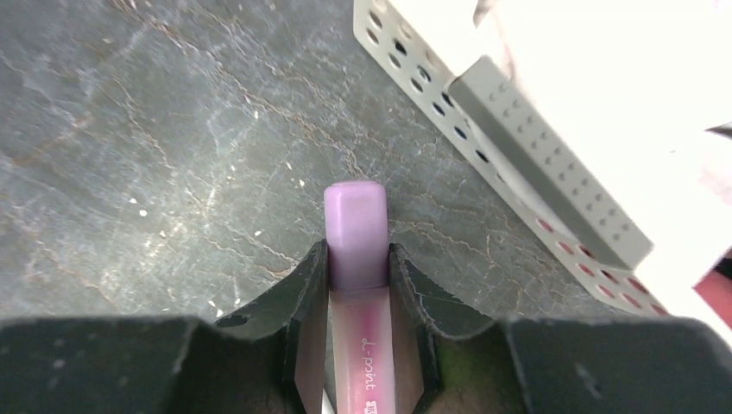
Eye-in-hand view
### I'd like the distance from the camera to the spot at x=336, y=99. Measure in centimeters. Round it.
19

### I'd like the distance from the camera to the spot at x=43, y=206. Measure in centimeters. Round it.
17

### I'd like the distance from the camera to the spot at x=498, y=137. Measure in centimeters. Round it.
12

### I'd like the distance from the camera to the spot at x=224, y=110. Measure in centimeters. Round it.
18

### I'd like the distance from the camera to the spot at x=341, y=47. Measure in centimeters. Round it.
19

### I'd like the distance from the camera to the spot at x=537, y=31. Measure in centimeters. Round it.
12

